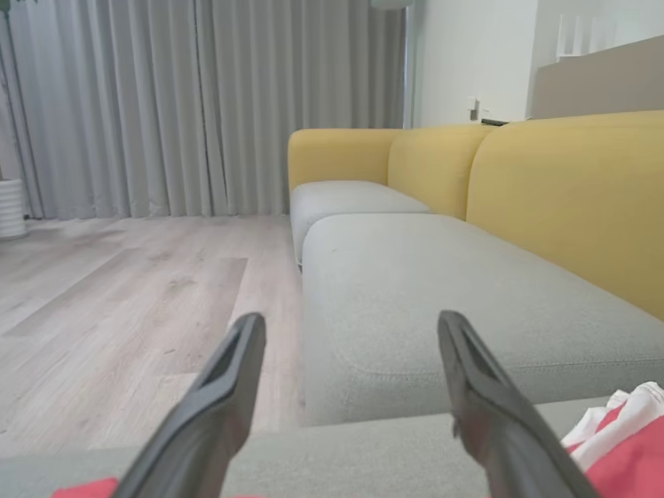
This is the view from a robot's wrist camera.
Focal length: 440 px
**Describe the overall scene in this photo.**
The photo shows a bright room with a long sofa that has grey seats and a yellow back, standing on a pale wood-look floor. Grey curtains hang at the far end, and part of a white pot is visible at the left edge. Two dark gripper fingers reach in from the bottom, with some red and white fabric in the lower right corner.

**depth from camera for the pale wooden floor at pixel 47,308**
About 164cm from the camera.

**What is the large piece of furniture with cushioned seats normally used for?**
Sitting or lounging

**distance the pale wooden floor at pixel 47,308 and point 557,407**
Just about 179cm.

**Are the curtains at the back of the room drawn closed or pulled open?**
The curtains are drawn closed.

**In this photo, does point 130,131 lie less than 200cm from the point the shot was taken from?**
No.

